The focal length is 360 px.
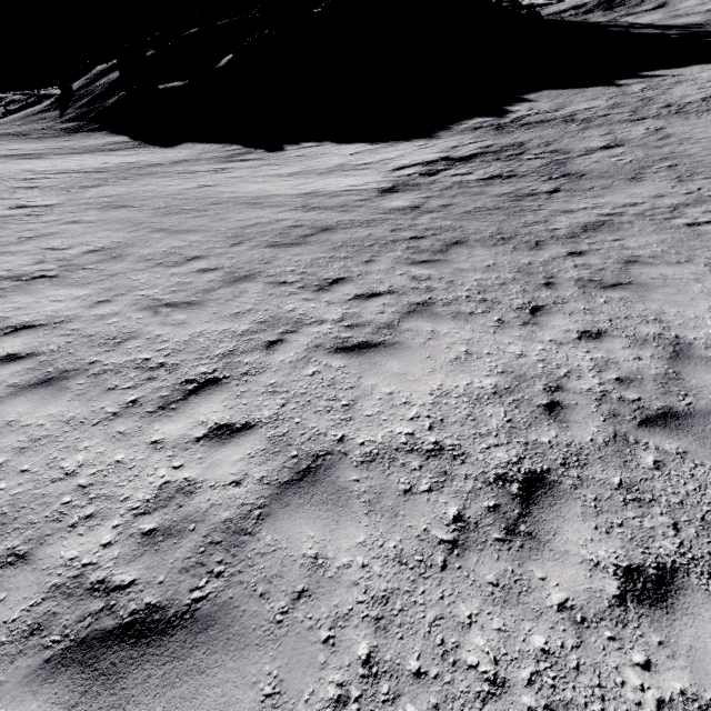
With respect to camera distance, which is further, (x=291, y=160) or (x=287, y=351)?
(x=291, y=160)

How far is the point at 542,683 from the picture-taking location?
2.34 m

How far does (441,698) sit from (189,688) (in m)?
1.62

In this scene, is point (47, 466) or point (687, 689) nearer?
point (687, 689)

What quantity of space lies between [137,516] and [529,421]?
426 cm

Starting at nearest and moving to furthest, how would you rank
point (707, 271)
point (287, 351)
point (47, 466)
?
1. point (47, 466)
2. point (287, 351)
3. point (707, 271)

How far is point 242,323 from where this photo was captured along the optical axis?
6395mm

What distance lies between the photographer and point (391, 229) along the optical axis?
11.2m

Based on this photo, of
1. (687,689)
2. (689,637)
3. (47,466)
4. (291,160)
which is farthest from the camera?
(291,160)

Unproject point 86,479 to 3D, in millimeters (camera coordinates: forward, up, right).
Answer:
(3561, -1241, -2698)

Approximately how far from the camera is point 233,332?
611 cm

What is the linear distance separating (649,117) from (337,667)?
32017mm

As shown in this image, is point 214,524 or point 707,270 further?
point 707,270

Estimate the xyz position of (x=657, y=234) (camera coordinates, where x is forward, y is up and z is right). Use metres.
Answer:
(9.88, 3.35, 8.38)

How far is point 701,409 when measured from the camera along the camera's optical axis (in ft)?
14.7

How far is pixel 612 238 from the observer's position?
984 cm

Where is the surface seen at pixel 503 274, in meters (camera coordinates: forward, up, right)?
(8.09, 1.83, 3.38)

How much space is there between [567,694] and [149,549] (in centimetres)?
322

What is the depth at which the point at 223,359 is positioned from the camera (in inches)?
213

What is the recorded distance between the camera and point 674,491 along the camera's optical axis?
3535 millimetres

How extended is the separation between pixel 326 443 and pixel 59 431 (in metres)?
3.11

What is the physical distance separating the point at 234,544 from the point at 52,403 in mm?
3379

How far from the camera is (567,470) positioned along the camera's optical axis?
372 cm
